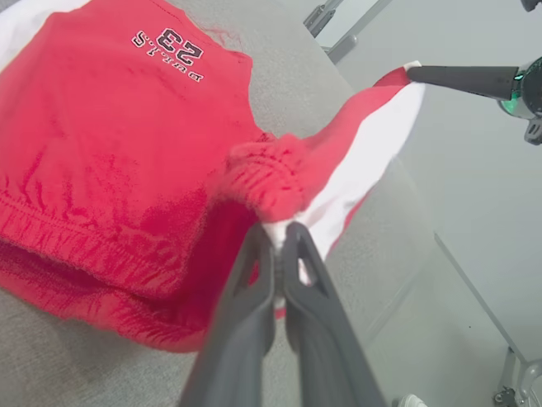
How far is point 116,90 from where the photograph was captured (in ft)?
0.83

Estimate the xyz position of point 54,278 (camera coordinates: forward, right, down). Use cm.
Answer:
(18.6, -9.6, 3.3)

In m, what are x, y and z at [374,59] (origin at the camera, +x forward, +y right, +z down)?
(1.178, 0.308, -0.429)

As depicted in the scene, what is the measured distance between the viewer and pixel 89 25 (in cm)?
27.0

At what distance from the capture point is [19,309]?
0.18 metres

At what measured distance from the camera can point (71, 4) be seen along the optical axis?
0.922 ft

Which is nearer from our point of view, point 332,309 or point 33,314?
point 332,309

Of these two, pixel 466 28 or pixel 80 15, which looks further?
pixel 466 28

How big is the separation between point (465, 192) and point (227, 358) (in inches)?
42.29

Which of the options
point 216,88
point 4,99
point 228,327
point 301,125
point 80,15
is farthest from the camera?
point 301,125

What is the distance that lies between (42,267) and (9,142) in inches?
2.36

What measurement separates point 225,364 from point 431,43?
3.760ft

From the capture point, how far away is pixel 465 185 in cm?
101.3

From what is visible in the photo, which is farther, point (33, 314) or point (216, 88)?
point (216, 88)

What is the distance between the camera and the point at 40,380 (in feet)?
0.58

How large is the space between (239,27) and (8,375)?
1.442 ft

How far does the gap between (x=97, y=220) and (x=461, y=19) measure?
3.446ft

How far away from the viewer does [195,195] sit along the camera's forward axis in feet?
0.83

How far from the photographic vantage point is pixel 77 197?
0.651 feet

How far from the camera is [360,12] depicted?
1.19 m

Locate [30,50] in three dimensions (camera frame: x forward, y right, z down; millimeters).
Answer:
(228, -137, -87)

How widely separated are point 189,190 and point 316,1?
3.898ft

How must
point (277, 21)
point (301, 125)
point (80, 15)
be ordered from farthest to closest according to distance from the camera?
point (277, 21)
point (301, 125)
point (80, 15)
